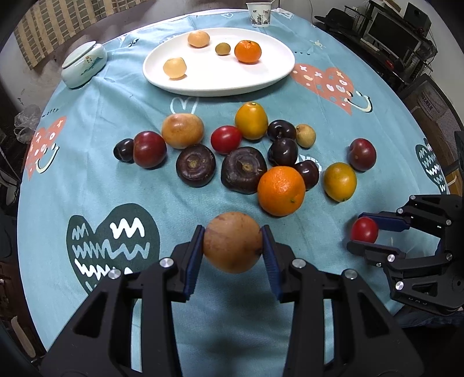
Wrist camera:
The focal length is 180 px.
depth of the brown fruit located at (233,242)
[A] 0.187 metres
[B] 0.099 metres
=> [B]
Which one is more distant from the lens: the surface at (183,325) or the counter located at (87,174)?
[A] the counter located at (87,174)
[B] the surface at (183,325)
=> [A]
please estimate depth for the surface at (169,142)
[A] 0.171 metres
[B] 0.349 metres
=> [A]
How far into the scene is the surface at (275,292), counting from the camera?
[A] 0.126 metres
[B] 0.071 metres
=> [B]
